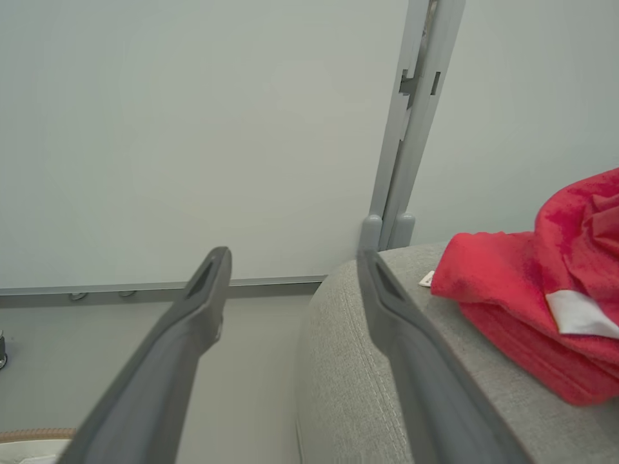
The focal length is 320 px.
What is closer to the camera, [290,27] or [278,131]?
[290,27]

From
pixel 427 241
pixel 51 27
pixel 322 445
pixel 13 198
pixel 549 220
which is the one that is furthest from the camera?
pixel 427 241

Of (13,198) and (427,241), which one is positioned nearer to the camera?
(13,198)

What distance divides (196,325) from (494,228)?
764mm

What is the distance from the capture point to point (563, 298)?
0.653 ft

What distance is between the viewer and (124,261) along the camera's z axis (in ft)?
2.003

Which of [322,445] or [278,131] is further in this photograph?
[278,131]

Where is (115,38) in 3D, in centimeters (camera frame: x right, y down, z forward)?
(-26.9, -27.0, 40.8)

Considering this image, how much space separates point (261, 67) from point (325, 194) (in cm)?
24.6

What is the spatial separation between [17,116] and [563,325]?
685mm

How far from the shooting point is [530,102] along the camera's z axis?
56.4cm

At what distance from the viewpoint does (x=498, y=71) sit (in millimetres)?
525

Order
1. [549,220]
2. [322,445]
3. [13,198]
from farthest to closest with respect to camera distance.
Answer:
[13,198], [322,445], [549,220]

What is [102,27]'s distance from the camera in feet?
1.307

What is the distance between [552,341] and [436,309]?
90 millimetres

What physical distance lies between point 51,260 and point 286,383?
1.711 feet

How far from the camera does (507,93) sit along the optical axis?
0.548 m

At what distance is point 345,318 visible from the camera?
0.315 meters

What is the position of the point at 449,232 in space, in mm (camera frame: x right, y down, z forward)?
(300, 3, 704)

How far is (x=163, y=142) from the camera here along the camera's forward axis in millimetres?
498

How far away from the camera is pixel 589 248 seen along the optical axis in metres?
0.206

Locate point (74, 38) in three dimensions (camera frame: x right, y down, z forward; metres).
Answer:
(-0.324, -0.268, 0.398)

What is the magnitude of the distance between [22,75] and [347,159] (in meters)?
0.517
